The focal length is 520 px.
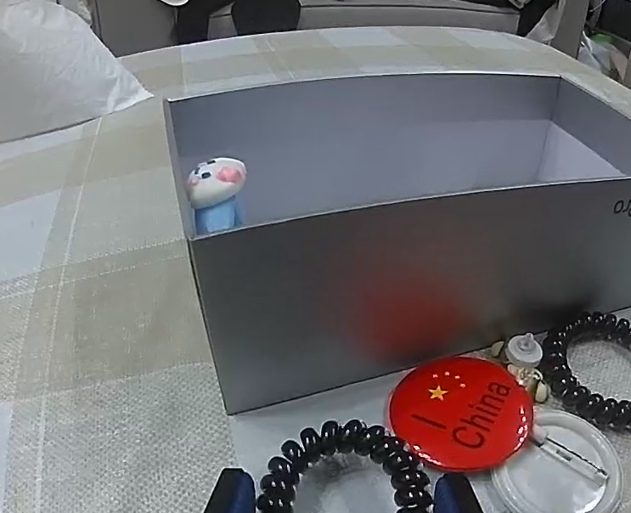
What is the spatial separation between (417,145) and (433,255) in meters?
0.103

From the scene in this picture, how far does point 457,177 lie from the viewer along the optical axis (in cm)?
23.9

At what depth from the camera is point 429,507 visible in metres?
0.113

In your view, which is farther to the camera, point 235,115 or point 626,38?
point 626,38

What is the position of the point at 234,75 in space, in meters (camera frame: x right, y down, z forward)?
(-0.065, -0.148, 0.402)

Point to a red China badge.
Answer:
(460, 414)

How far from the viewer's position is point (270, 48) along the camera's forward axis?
469 millimetres

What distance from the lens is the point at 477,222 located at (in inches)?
5.12

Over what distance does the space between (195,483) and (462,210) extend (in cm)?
10.0

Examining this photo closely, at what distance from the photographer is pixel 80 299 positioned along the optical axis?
0.190m

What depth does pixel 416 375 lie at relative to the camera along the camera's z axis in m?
0.152

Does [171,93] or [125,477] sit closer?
[125,477]

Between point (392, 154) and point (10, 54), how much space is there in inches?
10.95

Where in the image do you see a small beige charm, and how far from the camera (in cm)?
(524, 354), 15.1 cm

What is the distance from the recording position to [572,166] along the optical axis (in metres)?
0.226

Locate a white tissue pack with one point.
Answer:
(27, 65)

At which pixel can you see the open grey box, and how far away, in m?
(426, 290), 0.140 m

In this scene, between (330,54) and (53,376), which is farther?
(330,54)

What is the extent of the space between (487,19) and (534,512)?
1401 mm

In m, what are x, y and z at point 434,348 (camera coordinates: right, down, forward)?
(0.037, 0.028, 0.157)

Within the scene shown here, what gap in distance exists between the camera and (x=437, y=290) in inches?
5.54
